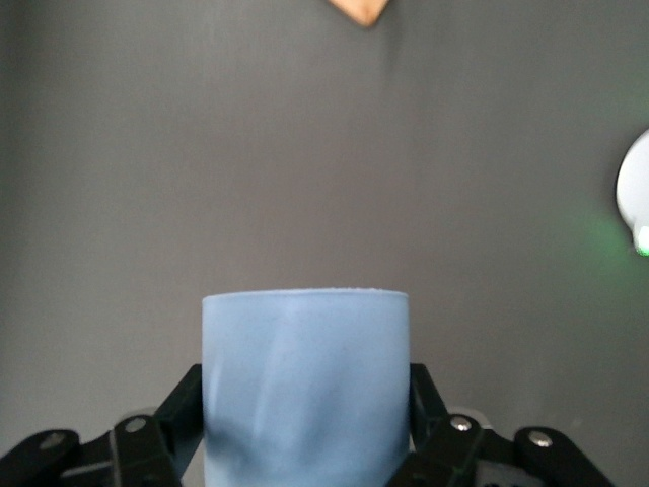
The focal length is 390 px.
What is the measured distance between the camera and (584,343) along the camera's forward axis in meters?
0.55

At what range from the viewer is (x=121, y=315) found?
0.54 meters

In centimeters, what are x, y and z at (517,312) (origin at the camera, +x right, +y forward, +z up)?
(26.4, 54.3, -9.4)

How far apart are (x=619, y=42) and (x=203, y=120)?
1.691 ft

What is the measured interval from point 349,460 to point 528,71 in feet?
1.70

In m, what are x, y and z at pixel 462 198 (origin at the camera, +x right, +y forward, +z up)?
(0.176, 0.509, 0.061)

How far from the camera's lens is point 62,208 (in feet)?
1.66

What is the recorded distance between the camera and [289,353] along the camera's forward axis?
107 mm

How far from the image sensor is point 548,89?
48.2 cm

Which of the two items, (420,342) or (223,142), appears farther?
(420,342)

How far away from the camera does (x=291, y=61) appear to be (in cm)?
47.2

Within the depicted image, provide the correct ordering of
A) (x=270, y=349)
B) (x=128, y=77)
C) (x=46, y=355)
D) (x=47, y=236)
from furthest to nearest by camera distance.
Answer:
1. (x=46, y=355)
2. (x=47, y=236)
3. (x=128, y=77)
4. (x=270, y=349)

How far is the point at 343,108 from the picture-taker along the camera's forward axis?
48.4cm

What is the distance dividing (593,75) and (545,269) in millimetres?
249

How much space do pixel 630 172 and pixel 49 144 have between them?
28.30 inches

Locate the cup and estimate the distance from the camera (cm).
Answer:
(303, 387), 10.6 cm

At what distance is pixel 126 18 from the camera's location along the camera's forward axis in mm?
459

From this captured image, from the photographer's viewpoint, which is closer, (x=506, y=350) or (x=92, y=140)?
(x=92, y=140)
